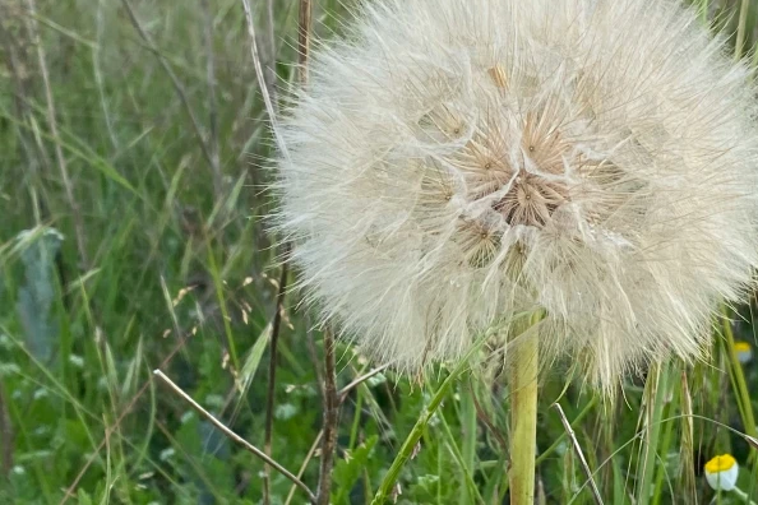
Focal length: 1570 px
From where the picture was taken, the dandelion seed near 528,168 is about 30.1 centimeters away.
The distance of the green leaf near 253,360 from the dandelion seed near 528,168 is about 9.6 centimeters.
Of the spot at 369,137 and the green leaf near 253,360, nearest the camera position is the spot at 369,137.
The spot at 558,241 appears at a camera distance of 29.6 centimeters.
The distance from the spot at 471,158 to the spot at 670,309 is 4.9 centimeters.
